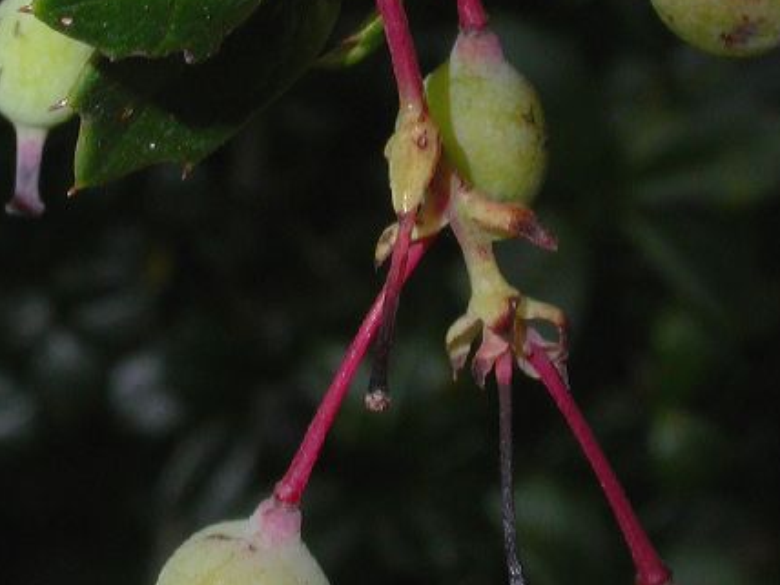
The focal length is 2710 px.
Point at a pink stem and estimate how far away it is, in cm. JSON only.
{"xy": [350, 365], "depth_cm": 10.8}
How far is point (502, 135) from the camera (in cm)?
11.0
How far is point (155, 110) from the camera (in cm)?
11.2
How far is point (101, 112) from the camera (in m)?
0.111
